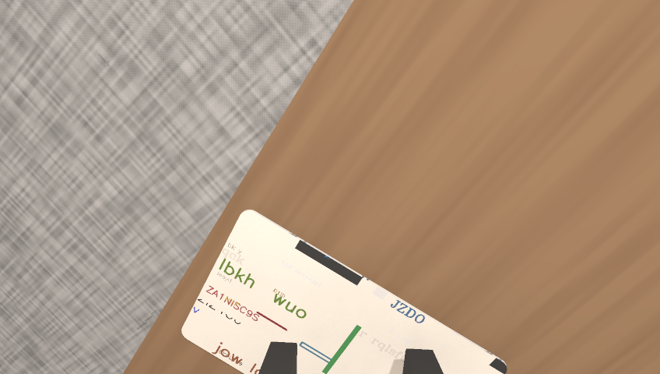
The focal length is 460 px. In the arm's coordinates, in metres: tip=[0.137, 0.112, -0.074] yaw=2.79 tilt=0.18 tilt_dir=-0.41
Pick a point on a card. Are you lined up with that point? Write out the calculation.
Card: at (314, 312)
Spot straight below the gripper: (355, 342)
Error right in the picture ≈ -0.013 m
Error up in the picture ≈ 0.008 m
Picture right, in the arm's axes = (cos(yaw), sin(yaw)) = (cos(2.79), sin(2.79)) = (-0.939, 0.344)
Picture up, in the arm's axes = (-sin(yaw), cos(yaw)) = (-0.344, -0.939)
Move = error right × picture right + error up × picture up = -0.013 × (-0.939, 0.344) + 0.008 × (-0.344, -0.939) = (0.009, -0.012) m
New position = tip + move = (0.137, 0.112) + (0.009, -0.012) = (0.146, 0.100) m
Distance to move = √(0.009² + (-0.012)²) = 0.015 m
Lined up (within 0.02 m)? 0.015 < 0.02, so yes
